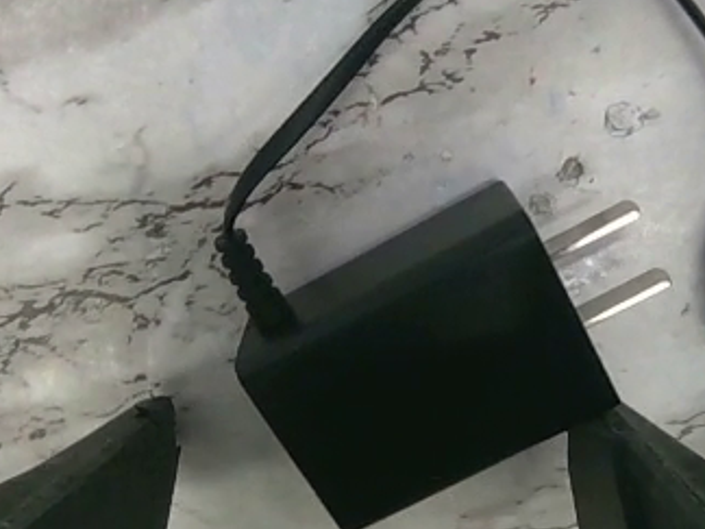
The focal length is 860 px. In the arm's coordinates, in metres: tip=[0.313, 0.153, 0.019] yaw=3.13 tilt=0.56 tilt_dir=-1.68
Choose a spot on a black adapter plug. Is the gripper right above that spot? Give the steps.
Black adapter plug: at (438, 355)
Where the gripper would land: (384, 420)
Gap right in the image ≈ 0.009 m
Gap up in the image ≈ 0.017 m
Image right, in the arm's axes = (cos(yaw), sin(yaw)) = (cos(3.13), sin(3.13)) = (-1.000, 0.012)
Image up, in the arm's axes = (-sin(yaw), cos(yaw)) = (-0.012, -1.000)
Move = gap right · image right + gap up · image up = 0.009 · (-1.000, 0.012) + 0.017 · (-0.012, -1.000) = (-0.009, -0.017) m
Goal = tip + move = (0.313, 0.153) + (-0.009, -0.017) = (0.304, 0.136) m
Distance to move = √((-0.009)² + (-0.017)²) = 0.019 m
Lined up (within 0.02 m)? 0.019 < 0.02, so yes
